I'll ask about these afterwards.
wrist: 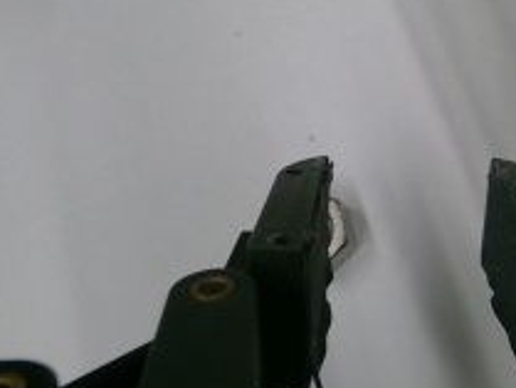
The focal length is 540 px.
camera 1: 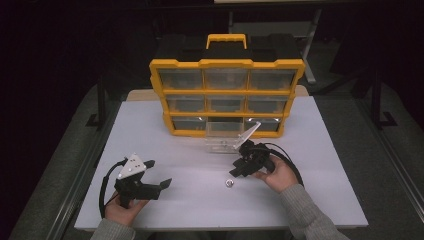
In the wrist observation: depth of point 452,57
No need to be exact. 6 inches
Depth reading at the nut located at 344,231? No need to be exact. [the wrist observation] 6 inches
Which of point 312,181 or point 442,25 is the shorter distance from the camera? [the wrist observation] point 312,181
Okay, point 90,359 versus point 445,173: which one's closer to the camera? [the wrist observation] point 445,173
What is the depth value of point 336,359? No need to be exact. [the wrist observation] 6 inches
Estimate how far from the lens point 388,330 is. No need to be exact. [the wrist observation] 6 inches
